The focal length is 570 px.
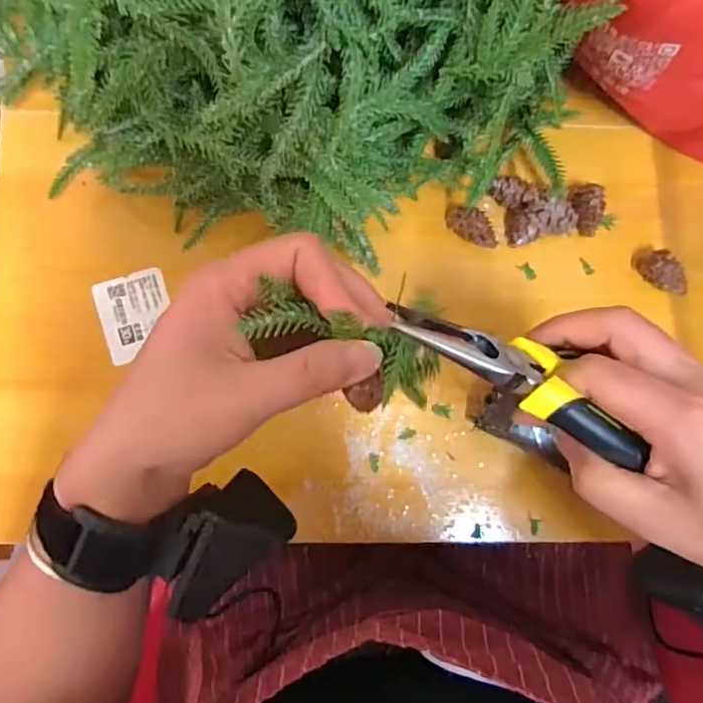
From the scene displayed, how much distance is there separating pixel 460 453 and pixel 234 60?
275 mm

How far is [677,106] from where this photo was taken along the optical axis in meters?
0.365

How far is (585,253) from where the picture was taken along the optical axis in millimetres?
414

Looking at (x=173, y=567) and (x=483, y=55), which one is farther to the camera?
(x=483, y=55)

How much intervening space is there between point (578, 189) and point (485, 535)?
0.248 metres

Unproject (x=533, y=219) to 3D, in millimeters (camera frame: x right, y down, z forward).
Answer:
(123, -89, 385)

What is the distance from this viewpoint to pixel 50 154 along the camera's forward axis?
40.0 cm

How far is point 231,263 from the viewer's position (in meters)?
0.202

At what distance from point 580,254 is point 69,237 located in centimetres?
36.0

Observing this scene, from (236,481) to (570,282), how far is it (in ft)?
0.914

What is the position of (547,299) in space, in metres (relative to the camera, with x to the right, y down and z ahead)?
(0.138, -0.037, 0.403)

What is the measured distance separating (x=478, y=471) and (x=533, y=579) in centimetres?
11.0

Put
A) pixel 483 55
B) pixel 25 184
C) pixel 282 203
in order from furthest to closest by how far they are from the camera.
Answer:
pixel 25 184 > pixel 282 203 > pixel 483 55

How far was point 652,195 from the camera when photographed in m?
0.416

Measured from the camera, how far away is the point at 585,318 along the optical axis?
246 millimetres

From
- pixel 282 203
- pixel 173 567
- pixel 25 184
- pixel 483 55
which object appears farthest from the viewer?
pixel 25 184

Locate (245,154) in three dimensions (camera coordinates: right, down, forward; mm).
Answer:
(-59, -109, 319)

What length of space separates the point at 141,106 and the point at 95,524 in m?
0.225

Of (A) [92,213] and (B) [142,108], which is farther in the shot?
(A) [92,213]

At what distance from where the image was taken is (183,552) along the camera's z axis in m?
0.253

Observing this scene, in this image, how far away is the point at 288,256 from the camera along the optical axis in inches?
8.01

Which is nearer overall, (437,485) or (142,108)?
(142,108)

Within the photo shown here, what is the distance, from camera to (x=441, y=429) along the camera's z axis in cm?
39.5
